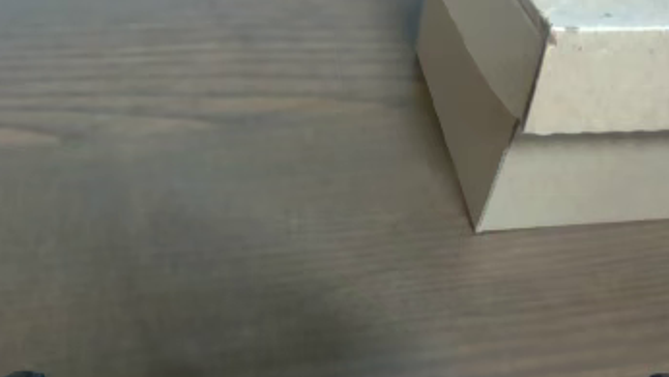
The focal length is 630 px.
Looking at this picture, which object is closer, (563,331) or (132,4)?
(563,331)

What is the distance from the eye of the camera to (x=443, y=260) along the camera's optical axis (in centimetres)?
26.6

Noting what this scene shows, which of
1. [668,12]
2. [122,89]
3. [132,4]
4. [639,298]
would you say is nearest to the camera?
[668,12]

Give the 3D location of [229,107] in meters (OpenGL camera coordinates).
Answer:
(-0.054, 0.041, -0.321)

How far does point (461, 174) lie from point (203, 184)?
11.8 centimetres

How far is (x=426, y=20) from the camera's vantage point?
336 mm

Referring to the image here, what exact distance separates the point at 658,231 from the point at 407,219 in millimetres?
116

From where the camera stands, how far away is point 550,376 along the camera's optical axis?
0.234 metres

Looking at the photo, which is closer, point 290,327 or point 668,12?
point 668,12

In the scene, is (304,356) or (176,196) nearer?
(304,356)

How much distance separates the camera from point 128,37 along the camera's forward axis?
13.92 inches

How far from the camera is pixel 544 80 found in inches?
7.97

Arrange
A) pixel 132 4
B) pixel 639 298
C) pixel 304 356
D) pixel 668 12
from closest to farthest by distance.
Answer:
1. pixel 668 12
2. pixel 304 356
3. pixel 639 298
4. pixel 132 4

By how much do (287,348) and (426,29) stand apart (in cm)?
18.9

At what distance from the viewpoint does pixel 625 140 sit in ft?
0.793

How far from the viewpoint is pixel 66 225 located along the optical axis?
0.266 meters

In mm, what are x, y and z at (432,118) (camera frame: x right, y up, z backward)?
(50, 36, -324)

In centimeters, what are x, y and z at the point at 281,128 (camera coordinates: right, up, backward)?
(-2.6, 3.0, -31.2)

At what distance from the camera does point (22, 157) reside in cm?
29.0

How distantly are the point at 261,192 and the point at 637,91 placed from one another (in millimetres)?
158

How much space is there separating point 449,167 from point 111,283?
0.526ft

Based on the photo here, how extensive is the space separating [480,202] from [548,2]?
9.4 cm

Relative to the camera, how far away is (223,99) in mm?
324
